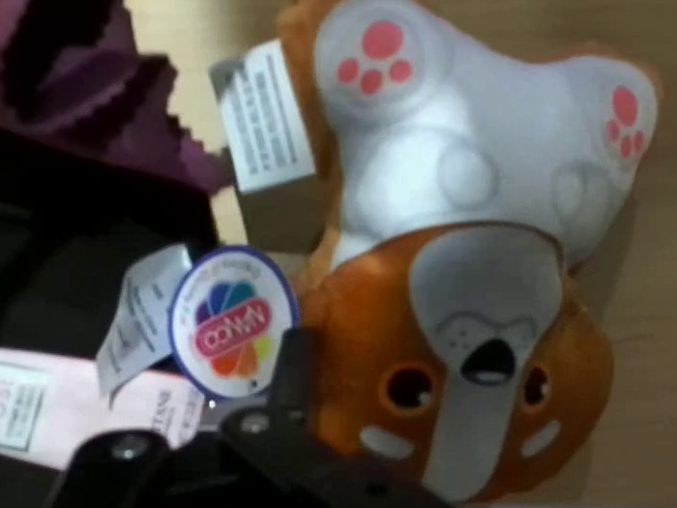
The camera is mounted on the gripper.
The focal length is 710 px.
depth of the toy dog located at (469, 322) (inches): 6.0
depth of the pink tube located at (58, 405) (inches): 6.3
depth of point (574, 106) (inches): 6.7
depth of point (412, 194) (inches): 6.0
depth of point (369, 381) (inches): 6.0
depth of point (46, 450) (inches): 6.3
